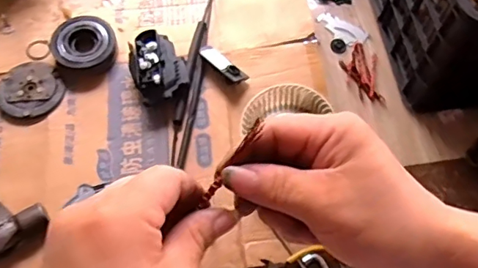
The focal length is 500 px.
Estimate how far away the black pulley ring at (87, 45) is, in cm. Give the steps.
Endpoints: (49, 45), (117, 45)
Real size ≈ 12.1 cm
Apparent size = 117 − 49 = 68 px
Distance from the camera = focal length × real size ÷ apparent size = 500 × 12.1 ÷ 68 = 89.0 cm
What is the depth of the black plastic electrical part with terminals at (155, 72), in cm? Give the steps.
Endpoints: (141, 32), (172, 97)
Real size ≈ 12.4 cm
Apparent size = √((172 − 141)² + (97 − 32)²) = 72 px
Distance from the camera = focal length × real size ÷ apparent size = 500 × 12.4 ÷ 72 = 86.1 cm
